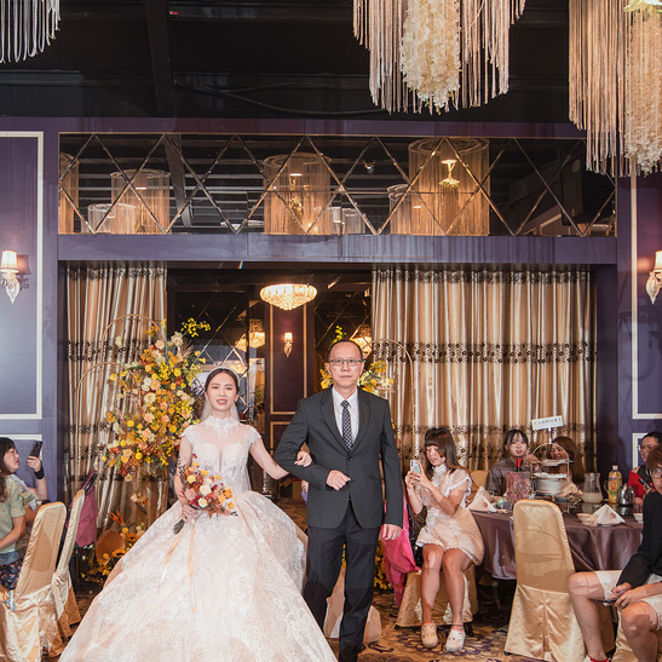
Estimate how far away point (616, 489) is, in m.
4.523
